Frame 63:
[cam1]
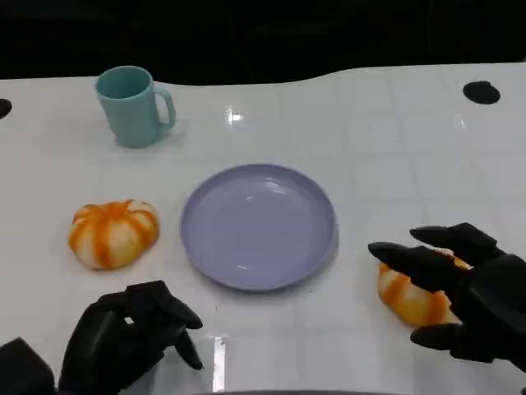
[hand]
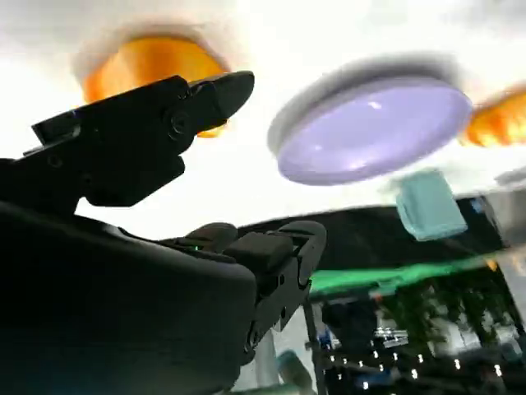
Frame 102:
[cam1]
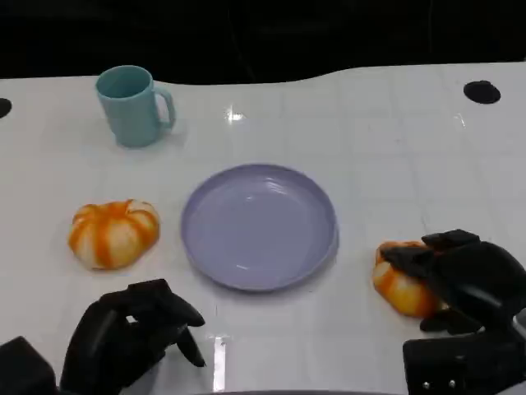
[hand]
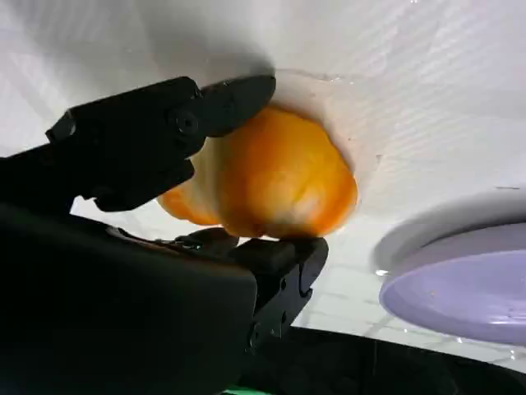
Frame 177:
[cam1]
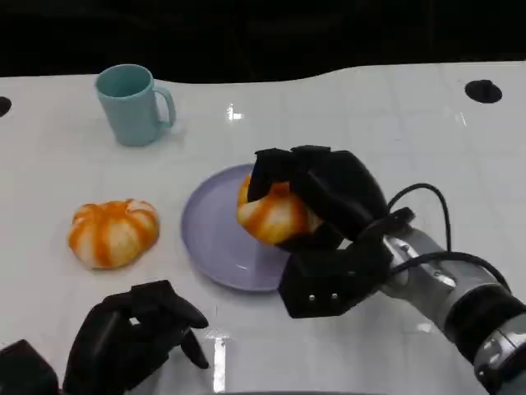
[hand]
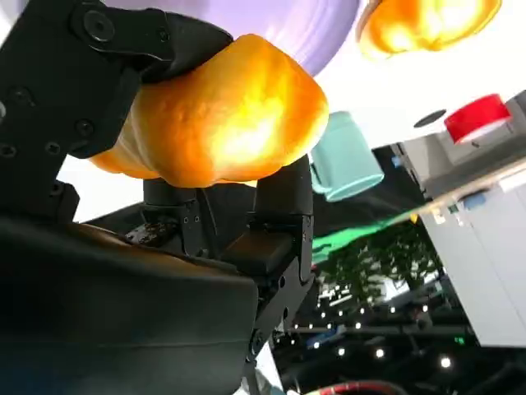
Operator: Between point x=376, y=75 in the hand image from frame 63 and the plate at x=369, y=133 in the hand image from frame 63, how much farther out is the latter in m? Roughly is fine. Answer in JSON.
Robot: {"estimate_m": 0.09}
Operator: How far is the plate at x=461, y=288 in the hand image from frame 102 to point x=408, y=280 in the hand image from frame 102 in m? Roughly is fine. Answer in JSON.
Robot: {"estimate_m": 0.05}
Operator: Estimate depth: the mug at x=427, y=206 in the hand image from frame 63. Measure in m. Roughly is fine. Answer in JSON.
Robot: {"estimate_m": 0.51}
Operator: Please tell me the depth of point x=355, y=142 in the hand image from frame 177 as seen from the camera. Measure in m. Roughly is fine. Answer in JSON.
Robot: {"estimate_m": 0.41}
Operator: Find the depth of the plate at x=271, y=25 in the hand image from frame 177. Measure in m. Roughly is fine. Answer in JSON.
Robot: {"estimate_m": 0.23}
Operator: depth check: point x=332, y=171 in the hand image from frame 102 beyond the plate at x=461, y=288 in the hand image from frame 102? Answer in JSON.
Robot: {"estimate": false}
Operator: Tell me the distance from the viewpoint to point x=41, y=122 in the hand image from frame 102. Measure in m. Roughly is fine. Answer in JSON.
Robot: {"estimate_m": 0.20}
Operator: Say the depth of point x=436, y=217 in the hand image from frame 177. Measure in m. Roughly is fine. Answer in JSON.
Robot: {"estimate_m": 2.31}
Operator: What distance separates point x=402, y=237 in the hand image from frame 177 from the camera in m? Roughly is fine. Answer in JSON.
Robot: {"estimate_m": 3.44}
